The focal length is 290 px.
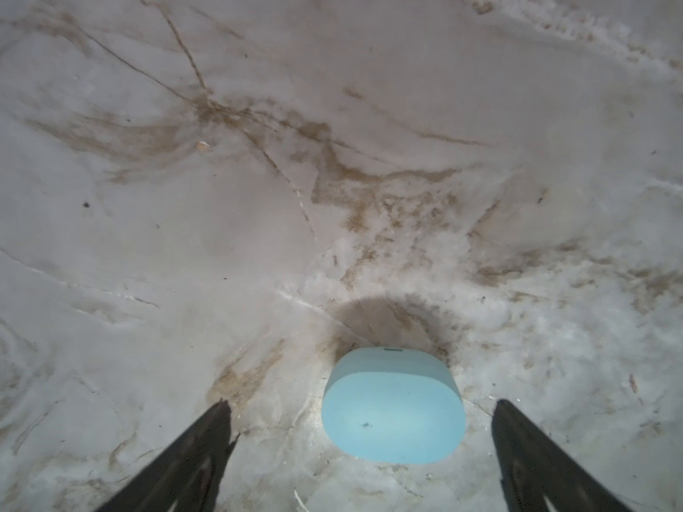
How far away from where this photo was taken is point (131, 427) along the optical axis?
0.557ft

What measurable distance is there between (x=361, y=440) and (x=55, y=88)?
193mm

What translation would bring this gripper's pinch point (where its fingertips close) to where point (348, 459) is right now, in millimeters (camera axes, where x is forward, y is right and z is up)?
(59, -3, -52)

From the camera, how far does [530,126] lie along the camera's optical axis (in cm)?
10.7

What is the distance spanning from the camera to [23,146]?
5.56 inches

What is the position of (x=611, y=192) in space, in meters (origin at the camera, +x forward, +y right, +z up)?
(0.107, 0.108, 0.024)

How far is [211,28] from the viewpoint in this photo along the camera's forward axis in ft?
0.386

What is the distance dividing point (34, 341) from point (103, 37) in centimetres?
14.8

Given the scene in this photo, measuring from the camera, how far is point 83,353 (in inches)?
6.42

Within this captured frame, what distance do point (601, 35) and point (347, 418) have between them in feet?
0.549

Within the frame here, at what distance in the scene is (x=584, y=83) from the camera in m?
0.101

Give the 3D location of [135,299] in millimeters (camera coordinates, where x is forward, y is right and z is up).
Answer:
(151, -102, -20)

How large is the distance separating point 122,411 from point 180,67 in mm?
168

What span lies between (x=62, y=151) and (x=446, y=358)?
7.79 inches

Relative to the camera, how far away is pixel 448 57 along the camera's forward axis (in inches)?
4.19

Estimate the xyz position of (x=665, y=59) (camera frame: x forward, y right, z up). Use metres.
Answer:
(0.095, 0.118, 0.067)

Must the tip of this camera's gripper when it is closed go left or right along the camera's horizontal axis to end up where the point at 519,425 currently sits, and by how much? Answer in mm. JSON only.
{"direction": "right", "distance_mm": 43}

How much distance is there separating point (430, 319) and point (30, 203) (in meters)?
0.196

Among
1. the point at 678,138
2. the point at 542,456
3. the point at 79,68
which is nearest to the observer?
the point at 542,456

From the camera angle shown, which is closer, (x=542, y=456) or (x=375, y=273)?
(x=542, y=456)

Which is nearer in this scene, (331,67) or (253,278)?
(331,67)

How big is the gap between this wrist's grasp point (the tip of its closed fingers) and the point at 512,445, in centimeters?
4.5

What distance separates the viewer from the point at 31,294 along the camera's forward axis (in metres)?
0.159

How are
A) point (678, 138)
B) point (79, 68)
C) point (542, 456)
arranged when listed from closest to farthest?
point (542, 456) → point (678, 138) → point (79, 68)

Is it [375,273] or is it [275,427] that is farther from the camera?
[275,427]

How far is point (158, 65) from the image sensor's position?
12.4 centimetres

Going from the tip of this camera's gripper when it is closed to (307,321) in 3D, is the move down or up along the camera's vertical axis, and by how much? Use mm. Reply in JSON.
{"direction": "up", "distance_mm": 21}
